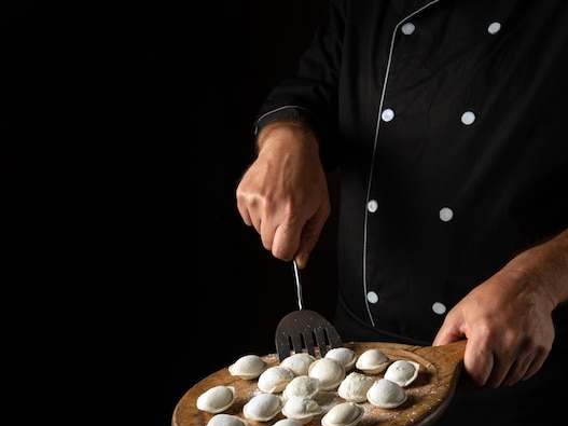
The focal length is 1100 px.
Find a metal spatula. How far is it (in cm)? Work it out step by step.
Location: (304, 329)
Edge pixels: (293, 259), (313, 355)
Size in pixels = √((313 - 293)² + (355 - 259)²) = 98 px
Physical size ≈ 12.4 cm
Depth = focal length · physical size / size in pixels = 1100 · 12.4 / 98 = 139.2 cm
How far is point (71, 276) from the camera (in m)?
1.840
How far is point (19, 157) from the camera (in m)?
1.724
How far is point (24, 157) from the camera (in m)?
1.733
